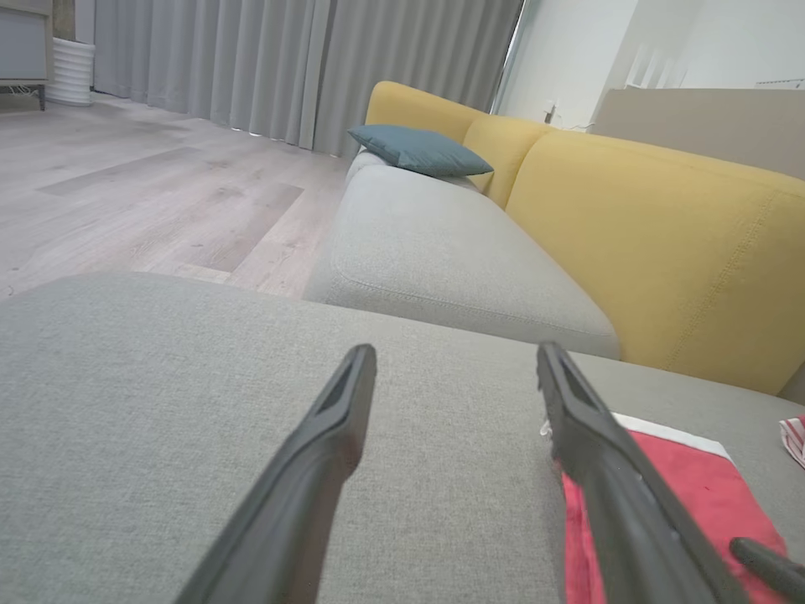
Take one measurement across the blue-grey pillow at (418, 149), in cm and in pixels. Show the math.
Actual size ≈ 65.8 cm
Edges: (349, 130), (492, 170)
Size in pixels = √((492 − 349)² + (170 − 130)²) = 148 px
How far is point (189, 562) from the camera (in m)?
0.19
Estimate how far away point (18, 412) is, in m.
0.23
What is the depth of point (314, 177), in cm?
260.7
